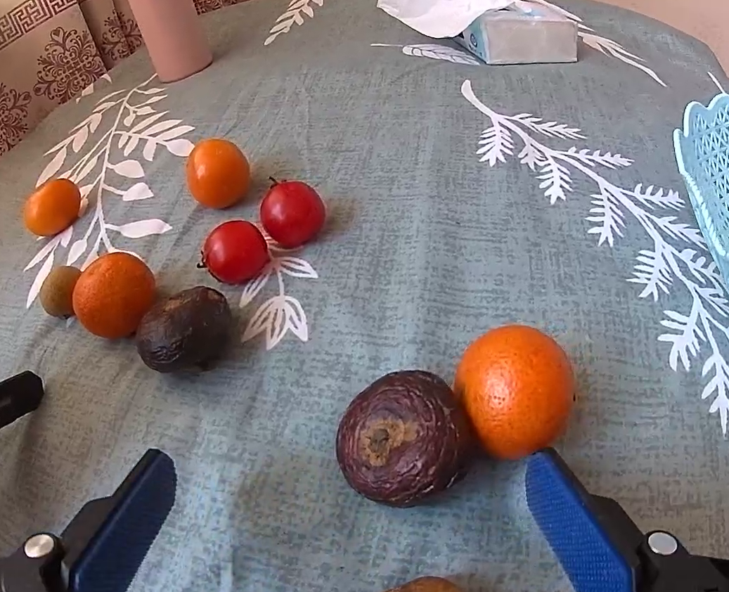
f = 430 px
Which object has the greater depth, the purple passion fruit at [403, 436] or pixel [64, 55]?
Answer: Pixel [64, 55].
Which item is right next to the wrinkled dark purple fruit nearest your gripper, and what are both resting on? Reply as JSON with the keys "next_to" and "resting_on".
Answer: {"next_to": "orange fruit", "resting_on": "tablecloth"}
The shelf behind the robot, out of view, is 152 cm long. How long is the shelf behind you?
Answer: 152 cm
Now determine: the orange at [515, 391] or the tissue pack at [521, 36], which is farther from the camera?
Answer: The tissue pack.
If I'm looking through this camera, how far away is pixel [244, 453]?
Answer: 5.2 inches.
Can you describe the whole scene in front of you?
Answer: Several round fruits in orange, red, brown and dark purple are spread over a grey-green tablecloth with white leaf patterns. A pack of tissues and a pink cylindrical object stand towards the back, and part of a light blue basket shows at the right. My gripper's blue-padded fingers reach in from the bottom of the view.
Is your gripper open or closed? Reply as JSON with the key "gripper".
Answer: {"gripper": "open"}
